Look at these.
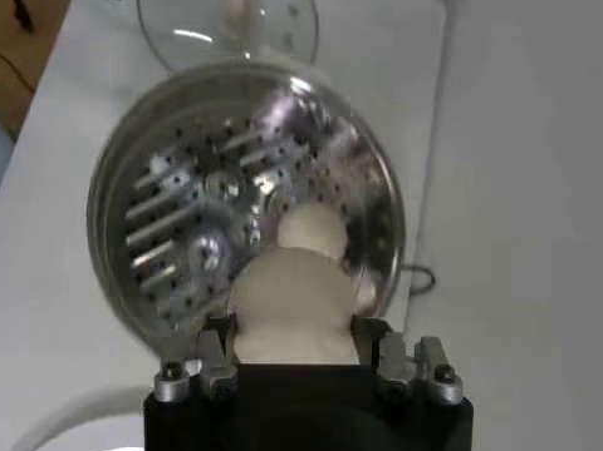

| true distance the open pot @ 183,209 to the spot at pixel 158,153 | 6.4 cm |
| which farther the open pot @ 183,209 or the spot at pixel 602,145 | the spot at pixel 602,145 |
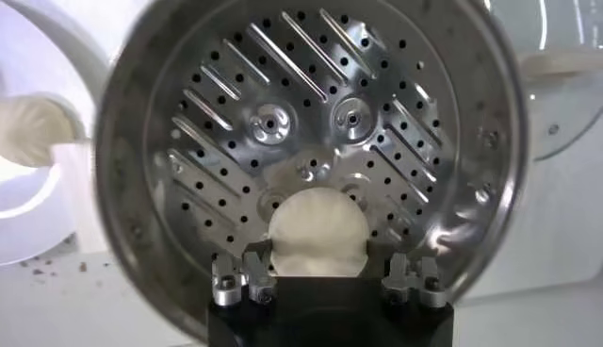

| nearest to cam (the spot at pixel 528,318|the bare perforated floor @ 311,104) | the bare perforated floor @ 311,104 |
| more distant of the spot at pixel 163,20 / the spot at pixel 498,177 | the spot at pixel 498,177 |
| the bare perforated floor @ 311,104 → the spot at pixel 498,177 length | 16.1 cm |
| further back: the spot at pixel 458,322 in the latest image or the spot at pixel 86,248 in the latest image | the spot at pixel 458,322 in the latest image |
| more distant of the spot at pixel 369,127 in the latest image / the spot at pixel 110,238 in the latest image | the spot at pixel 369,127 in the latest image |
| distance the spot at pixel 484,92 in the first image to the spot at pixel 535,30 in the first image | 14.7 cm |
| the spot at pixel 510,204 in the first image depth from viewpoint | 66.9 cm |
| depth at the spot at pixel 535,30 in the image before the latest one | 67.5 cm |
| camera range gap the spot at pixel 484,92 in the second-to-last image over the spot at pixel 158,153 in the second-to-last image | 22.5 cm |
